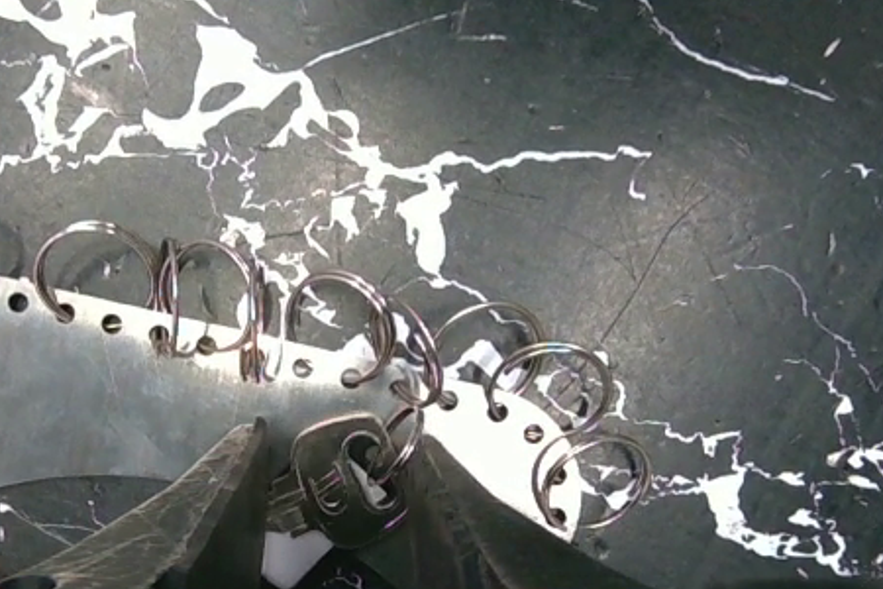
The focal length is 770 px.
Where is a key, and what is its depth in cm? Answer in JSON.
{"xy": [326, 493], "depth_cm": 15.5}
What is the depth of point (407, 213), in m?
0.158
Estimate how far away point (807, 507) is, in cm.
15.7
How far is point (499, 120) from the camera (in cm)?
15.7
